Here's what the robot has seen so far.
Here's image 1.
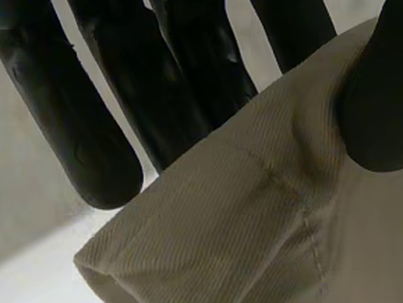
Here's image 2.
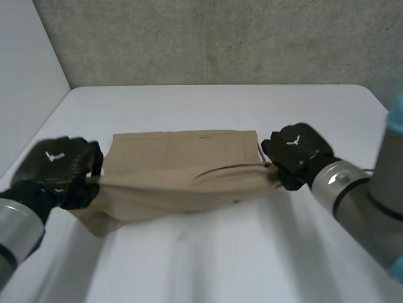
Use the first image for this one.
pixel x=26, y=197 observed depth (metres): 0.779
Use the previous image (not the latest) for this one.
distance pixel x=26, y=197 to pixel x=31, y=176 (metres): 0.031
